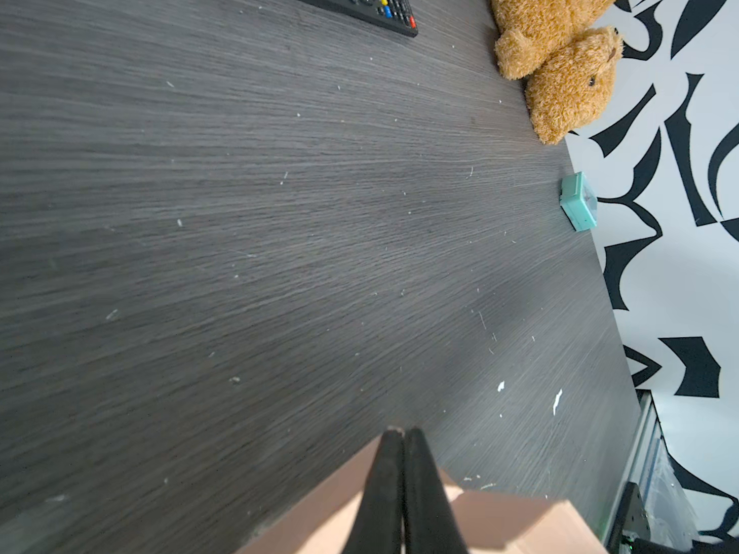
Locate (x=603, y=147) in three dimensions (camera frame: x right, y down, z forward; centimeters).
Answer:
(41.2, -21.3, 55.2)

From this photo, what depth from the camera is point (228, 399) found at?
161 mm

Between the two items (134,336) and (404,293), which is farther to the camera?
(404,293)

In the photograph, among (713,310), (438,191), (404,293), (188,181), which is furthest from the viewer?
(713,310)

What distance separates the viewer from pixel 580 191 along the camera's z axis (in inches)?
17.63

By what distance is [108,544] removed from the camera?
5.20 inches

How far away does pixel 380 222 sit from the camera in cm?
23.6

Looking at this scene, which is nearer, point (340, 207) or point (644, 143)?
point (340, 207)

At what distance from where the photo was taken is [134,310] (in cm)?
14.5

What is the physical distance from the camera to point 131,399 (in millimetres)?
141

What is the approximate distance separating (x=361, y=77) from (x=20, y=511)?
26.4cm

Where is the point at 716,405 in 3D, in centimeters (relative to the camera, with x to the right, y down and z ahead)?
(56.8, 19.8, 51.5)

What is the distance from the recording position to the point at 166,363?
149 millimetres

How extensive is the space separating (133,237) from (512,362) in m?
0.300

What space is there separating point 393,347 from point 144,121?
0.566 feet

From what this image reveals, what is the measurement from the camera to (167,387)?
14.8 centimetres

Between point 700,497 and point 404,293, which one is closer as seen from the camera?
point 404,293

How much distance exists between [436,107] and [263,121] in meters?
0.177

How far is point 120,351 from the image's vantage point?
141 mm

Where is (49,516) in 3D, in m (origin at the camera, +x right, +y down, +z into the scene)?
(-0.102, 0.072, 0.125)

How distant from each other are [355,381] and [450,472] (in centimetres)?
10.2

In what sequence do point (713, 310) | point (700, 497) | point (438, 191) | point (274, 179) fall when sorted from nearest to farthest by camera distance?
point (274, 179) → point (438, 191) → point (713, 310) → point (700, 497)

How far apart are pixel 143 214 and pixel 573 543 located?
0.201 metres
